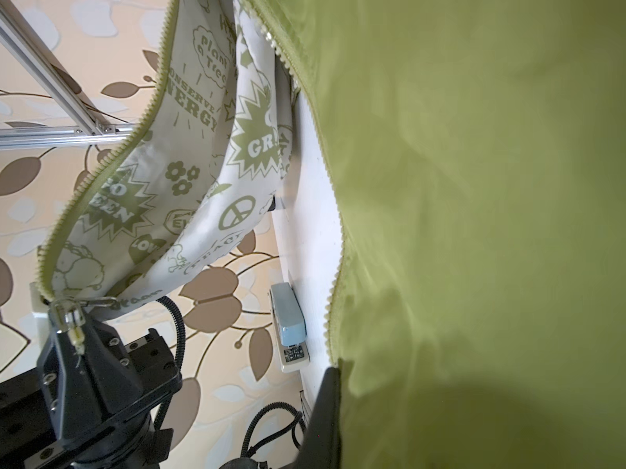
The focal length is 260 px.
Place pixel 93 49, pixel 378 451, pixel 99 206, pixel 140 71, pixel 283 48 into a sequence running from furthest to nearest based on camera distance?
pixel 140 71 → pixel 93 49 → pixel 99 206 → pixel 283 48 → pixel 378 451

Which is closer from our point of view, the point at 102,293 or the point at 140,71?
the point at 102,293

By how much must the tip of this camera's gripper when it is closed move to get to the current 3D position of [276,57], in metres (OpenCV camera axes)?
(-0.032, -0.151, 0.068)

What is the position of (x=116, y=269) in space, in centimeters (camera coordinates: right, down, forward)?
(-13.4, 2.2, 19.9)

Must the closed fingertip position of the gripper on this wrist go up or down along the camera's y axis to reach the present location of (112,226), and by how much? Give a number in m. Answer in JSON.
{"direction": "up", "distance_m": 0.054}

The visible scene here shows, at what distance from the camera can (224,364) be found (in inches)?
26.46

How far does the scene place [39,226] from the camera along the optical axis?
70.9cm

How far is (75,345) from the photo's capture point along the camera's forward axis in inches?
7.61

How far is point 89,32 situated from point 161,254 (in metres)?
0.606

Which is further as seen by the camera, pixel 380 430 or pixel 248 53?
pixel 248 53

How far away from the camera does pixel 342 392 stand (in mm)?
77

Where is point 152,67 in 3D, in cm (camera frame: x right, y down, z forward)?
(-36.0, -36.0, 63.9)

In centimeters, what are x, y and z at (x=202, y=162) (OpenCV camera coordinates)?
(-7.8, -4.9, 19.8)

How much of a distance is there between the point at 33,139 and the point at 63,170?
0.319ft

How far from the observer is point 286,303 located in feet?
1.350

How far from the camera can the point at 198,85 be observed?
0.179 m

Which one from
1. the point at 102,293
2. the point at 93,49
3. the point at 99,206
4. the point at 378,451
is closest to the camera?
the point at 378,451

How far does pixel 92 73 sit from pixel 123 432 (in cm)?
70.5

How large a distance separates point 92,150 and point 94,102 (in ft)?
0.432

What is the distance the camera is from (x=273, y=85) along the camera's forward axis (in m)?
0.161

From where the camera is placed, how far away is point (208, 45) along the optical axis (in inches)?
7.05

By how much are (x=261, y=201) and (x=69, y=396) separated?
0.590ft

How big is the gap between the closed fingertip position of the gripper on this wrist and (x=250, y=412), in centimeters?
67.1

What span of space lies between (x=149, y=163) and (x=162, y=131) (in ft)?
0.065

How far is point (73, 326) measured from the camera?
0.189 meters

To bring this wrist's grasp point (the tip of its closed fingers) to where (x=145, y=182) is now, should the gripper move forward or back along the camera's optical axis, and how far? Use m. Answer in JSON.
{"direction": "forward", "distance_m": 0.079}

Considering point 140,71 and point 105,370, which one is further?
point 140,71
